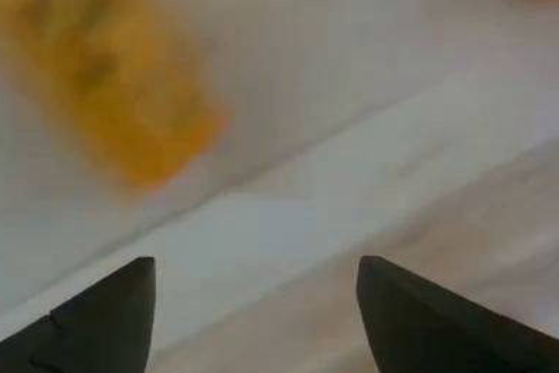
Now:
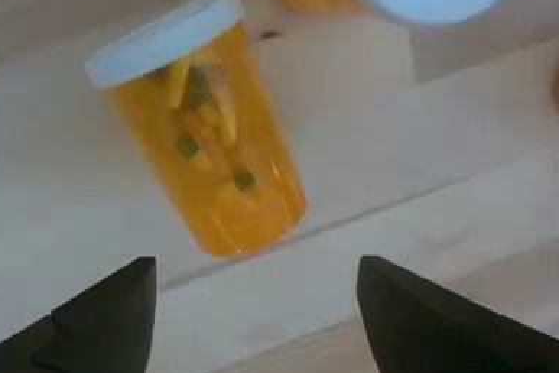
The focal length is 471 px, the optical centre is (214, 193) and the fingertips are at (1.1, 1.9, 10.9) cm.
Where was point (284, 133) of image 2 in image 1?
[205, 65]
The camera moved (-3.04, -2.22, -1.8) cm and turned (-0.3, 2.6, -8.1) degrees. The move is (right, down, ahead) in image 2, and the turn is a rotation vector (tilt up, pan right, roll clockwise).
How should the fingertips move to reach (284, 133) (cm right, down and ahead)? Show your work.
Same point in image 1: (205, 65)
Lens distortion: small
With the camera's turn undone = (205, 65) rotated by (0.3, -2.6, 8.1) degrees = (202, 61)
Shift in x = 202 - 284 = -82 px
Pixels from centre = 202 - 214 = -12 px
Depth = (focal length * move right - pixels from centre * move ahead) / shift = (471 * (-3.04) - (-12) * (-1.8)) / (-82) = (-1431.84 - 21.6) / (-82) = -1453.44 / (-82) = 17.7 cm
Right of the camera = (x - centre x) * depth / focal length = (284 - 214) * 17.7 / 471 = 2.6 cm
Down from the camera = (y - centre y) * depth / focal length = (133 - 193) * 17.7 / 471 = -2.3 cm
From the fingertips = (right, down, depth) - fingertips = (2.6, -2.3, 17.7) - (1.1, 1.9, 10.9) = (1.5, -4.2, 6.8) cm
Between the fingers? no
